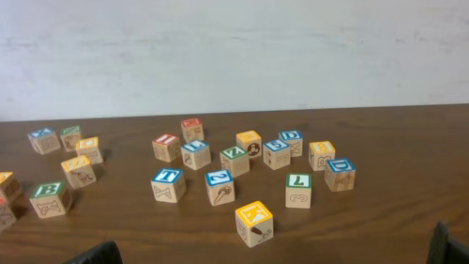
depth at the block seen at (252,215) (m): 0.31
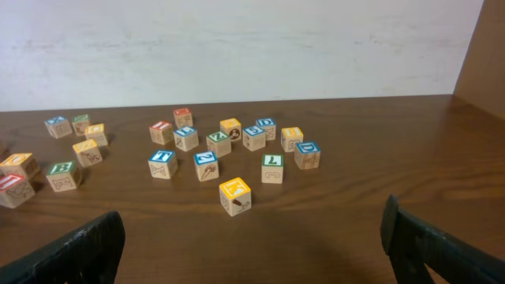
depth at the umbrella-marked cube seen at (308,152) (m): 0.38
